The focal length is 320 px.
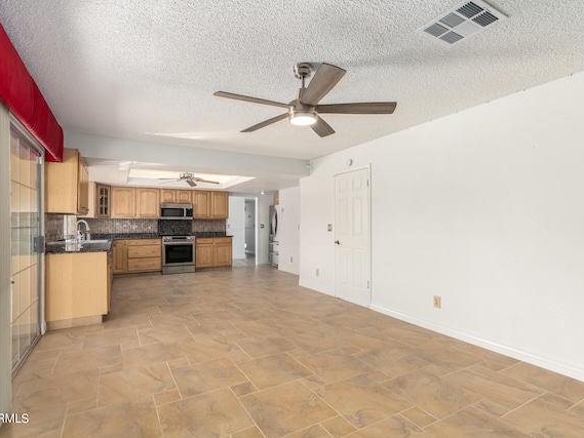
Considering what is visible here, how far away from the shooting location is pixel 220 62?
2302 mm

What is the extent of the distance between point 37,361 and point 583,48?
15.4ft

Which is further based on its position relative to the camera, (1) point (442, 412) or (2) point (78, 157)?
(2) point (78, 157)

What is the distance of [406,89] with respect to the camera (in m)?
2.81

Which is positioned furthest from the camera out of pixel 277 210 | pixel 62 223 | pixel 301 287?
pixel 277 210

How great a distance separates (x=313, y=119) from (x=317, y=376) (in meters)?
1.95

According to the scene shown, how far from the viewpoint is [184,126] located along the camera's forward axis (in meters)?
3.73

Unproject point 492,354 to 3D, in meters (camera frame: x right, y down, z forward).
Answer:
(1.80, 1.22, 2.95)

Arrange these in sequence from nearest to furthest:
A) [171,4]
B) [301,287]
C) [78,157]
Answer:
1. [171,4]
2. [78,157]
3. [301,287]

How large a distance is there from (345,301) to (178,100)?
353 cm

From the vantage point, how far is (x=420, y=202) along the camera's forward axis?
376 cm

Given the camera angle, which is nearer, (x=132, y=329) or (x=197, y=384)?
(x=197, y=384)

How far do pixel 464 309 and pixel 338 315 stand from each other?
1.45 m

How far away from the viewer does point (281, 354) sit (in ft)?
9.51

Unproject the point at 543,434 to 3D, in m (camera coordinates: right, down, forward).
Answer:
(1.42, 1.22, 1.86)

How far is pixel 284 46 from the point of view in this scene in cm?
211

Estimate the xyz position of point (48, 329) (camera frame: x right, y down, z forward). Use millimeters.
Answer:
(-2622, 1194, 3439)

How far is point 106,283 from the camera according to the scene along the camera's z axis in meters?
3.73

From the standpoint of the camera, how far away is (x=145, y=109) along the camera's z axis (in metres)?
3.16

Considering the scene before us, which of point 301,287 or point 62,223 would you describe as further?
point 301,287

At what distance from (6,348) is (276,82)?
2.56 metres

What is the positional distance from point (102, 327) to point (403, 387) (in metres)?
3.17

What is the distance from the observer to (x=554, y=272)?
8.67 feet
